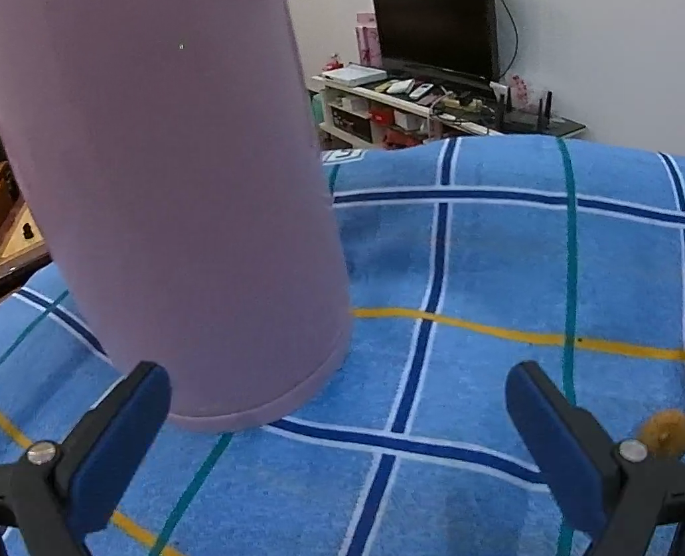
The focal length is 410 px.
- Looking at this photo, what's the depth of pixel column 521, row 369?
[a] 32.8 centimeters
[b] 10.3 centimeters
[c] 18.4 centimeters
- b
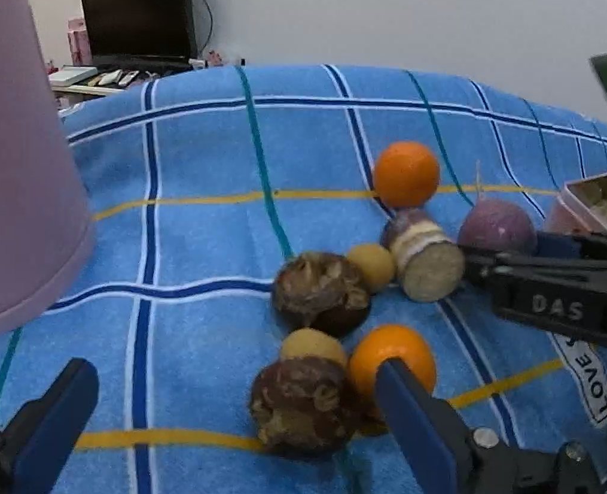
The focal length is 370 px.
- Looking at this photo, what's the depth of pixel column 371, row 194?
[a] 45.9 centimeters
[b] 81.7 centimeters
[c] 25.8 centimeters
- c
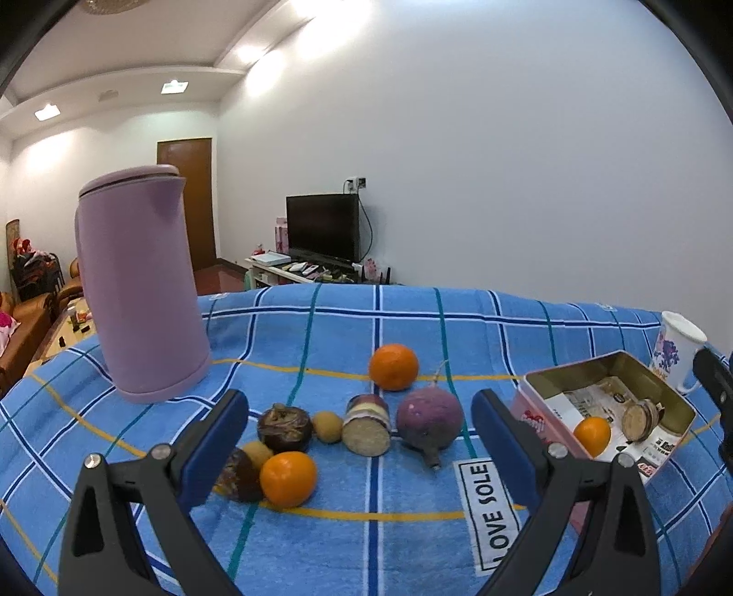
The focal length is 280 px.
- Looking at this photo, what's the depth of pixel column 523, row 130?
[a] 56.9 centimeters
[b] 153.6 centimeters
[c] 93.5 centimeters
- c
